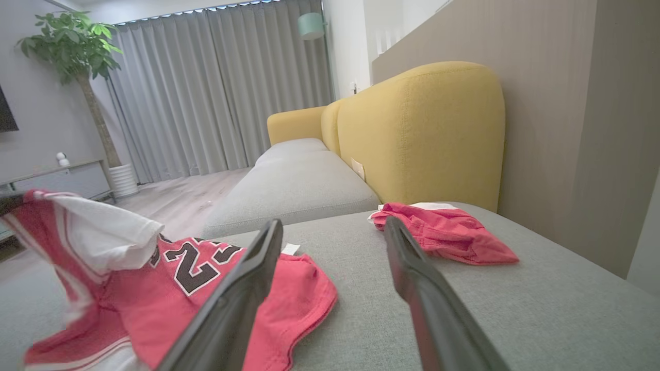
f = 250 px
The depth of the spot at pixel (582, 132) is 490 mm.
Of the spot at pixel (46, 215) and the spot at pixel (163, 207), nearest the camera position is the spot at pixel (46, 215).
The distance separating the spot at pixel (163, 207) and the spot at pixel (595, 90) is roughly 2766 mm.
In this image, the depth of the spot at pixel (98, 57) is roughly 2529 mm.
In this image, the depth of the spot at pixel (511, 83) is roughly 639 mm.
